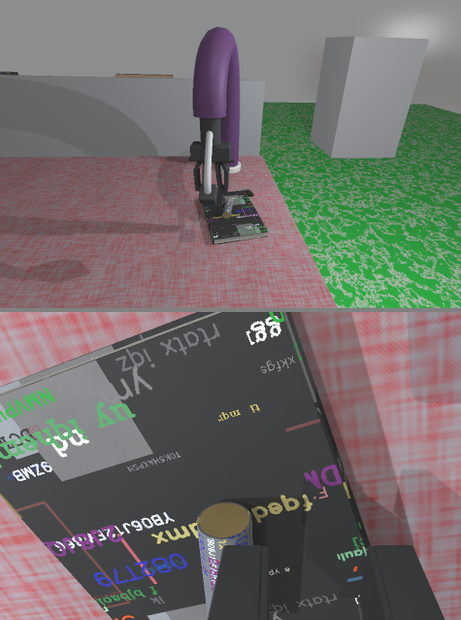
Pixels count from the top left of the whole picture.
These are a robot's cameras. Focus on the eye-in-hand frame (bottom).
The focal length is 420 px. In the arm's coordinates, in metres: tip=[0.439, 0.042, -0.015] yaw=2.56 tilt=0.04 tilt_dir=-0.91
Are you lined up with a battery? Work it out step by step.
Battery: at (217, 533)
Where the gripper would land: (308, 453)
Error right in the picture ≈ -0.033 m
Error up in the picture ≈ -0.024 m
Picture right, in the arm's axes = (cos(yaw), sin(yaw)) = (cos(2.56), sin(2.56)) = (-0.836, 0.549)
Picture up, in the arm's axes = (-sin(yaw), cos(yaw)) = (-0.549, -0.836)
Move = error right · picture right + error up · picture up = -0.033 · (-0.836, 0.549) + (-0.024) · (-0.549, -0.836) = (0.041, 0.002) m
Goal = tip + move = (0.439, 0.042) + (0.041, 0.002) = (0.480, 0.044) m
Length of the move = √(0.041² + 0.002²) = 0.041 m
Lined up (within 0.02 m)? 0.041 ≥ 0.02, so no
